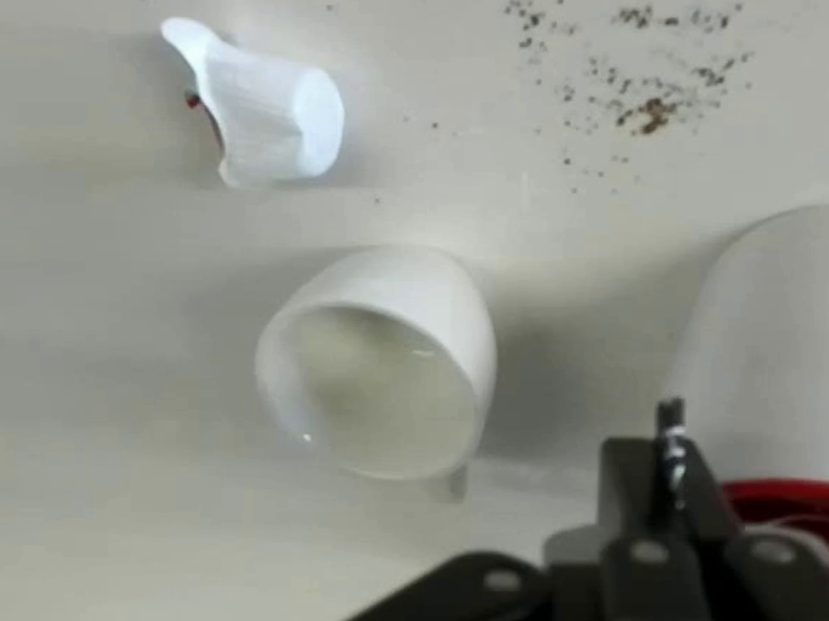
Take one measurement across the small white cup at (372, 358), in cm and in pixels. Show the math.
True size: about 6.1 cm
Opposite edges: (261, 336), (495, 383)
Size in pixels = sqrt((495 - 261)^2 + (383 - 336)^2) = 239 px
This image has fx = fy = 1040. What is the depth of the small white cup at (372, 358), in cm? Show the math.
Distance from the camera = focal length * true size / size in pixels = 1040 * 6.1 / 239 = 26.5 cm
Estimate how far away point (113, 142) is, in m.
0.308
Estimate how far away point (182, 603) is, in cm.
46.9
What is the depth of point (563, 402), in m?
0.320
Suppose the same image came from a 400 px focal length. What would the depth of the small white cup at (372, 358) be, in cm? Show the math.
Distance from the camera = focal length * true size / size in pixels = 400 * 6.1 / 239 = 10.2 cm
